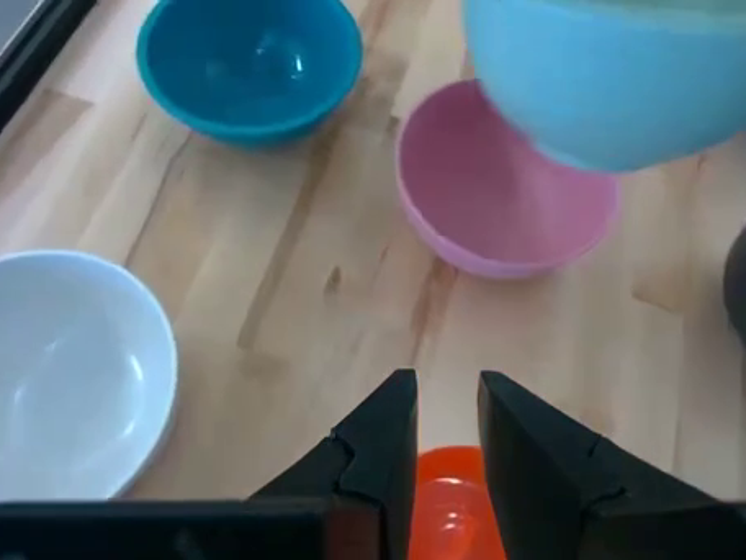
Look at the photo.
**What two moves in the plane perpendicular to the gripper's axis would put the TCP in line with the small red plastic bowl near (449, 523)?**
The alignment correction needed for the small red plastic bowl near (449, 523) in the gripper's own frame is 19 millimetres to the right and 185 millimetres down.

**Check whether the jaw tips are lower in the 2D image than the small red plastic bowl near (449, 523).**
No.

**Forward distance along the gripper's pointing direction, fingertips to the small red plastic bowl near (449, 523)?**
The approach depth from the fingertips to the small red plastic bowl near (449, 523) is about 163 millimetres.

